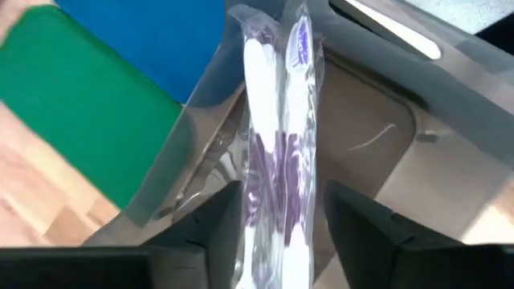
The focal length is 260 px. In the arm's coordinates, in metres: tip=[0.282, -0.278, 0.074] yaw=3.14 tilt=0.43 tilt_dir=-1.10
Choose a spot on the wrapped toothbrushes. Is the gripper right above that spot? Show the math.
Wrapped toothbrushes: pixel (273, 152)
Spot straight below the gripper: (291, 181)
Offset right in the image ≈ -0.009 m
Offset up in the image ≈ 0.015 m
Image right, in the arm's axes = (cos(yaw), sin(yaw)) = (cos(3.14), sin(3.14)) = (-1.000, 0.002)
Image up, in the arm's axes = (-sin(yaw), cos(yaw)) = (-0.002, -1.000)
Move = offset right * image right + offset up * image up = -0.009 * (-1.000, 0.002) + 0.015 * (-0.002, -1.000) = (0.009, -0.015) m
Goal = tip + move = (0.282, -0.278) + (0.009, -0.015) = (0.291, -0.293) m
Length of the move = sqrt(0.009^2 + (-0.015)^2) = 0.017 m
Lined up (within 0.02 m)? 0.017 < 0.02, so yes
